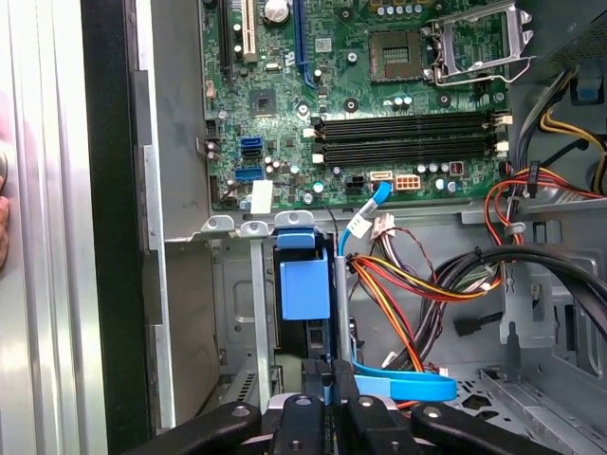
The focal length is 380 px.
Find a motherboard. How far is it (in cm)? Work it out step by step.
Pixel: (327, 104)
Edge pixels: (205, 105), (507, 105)
Size in the image = 507 - 205 = 302 px
Real size ≈ 24.6 cm
Depth = focal length · real size / size in the image = 380 · 24.6 / 302 = 31.0 cm
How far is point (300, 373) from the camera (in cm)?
17.1
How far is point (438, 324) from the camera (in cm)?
25.9
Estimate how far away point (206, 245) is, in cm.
30.7
